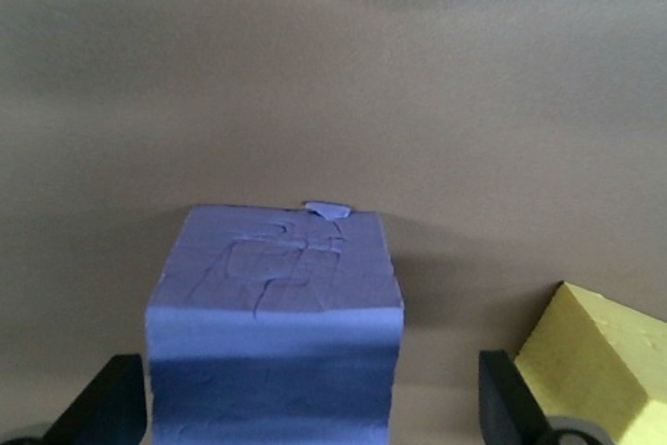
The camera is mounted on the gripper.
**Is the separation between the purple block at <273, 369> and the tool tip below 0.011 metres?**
no

